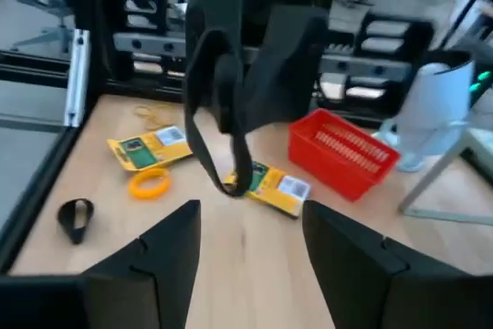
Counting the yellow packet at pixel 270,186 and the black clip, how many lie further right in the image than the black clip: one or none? one
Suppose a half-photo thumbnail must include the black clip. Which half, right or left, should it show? left
